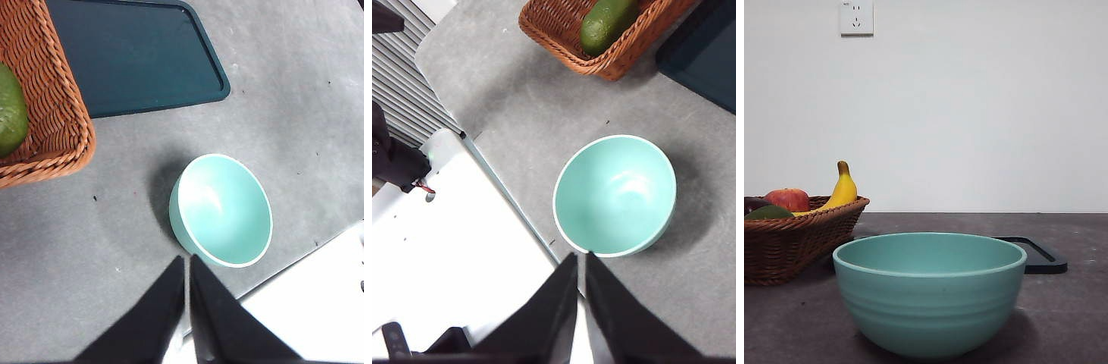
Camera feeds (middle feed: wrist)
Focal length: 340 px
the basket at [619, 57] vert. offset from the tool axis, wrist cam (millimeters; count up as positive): 63
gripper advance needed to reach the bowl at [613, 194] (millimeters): 236
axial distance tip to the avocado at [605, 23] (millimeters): 330
